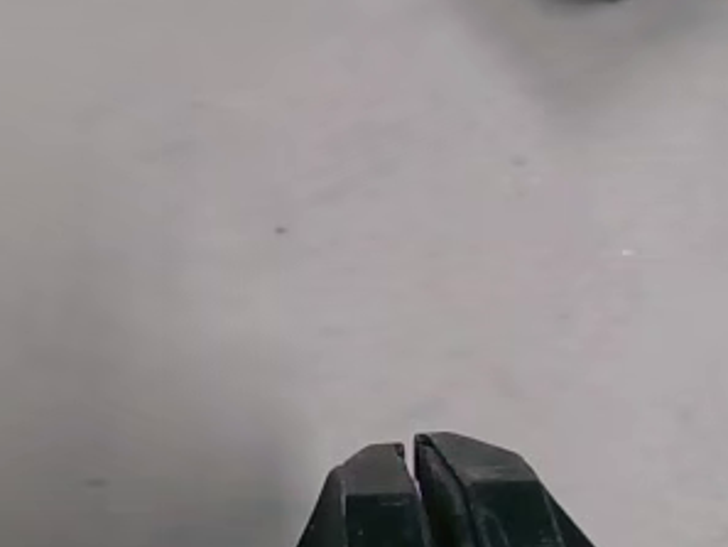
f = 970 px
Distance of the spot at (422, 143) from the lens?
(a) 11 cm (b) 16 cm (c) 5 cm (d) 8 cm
b
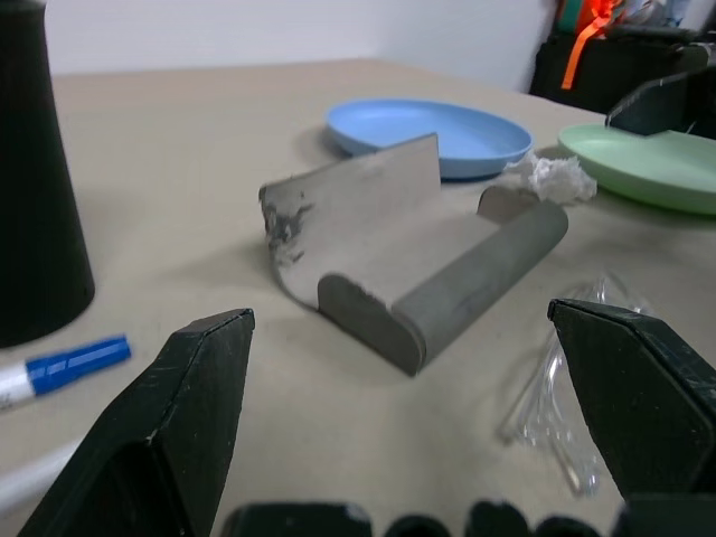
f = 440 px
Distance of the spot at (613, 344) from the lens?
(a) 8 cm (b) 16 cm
a
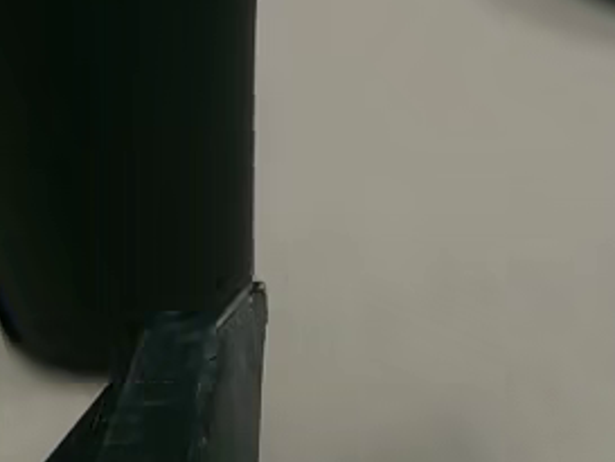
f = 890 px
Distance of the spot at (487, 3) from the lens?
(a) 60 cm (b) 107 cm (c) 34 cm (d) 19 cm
c
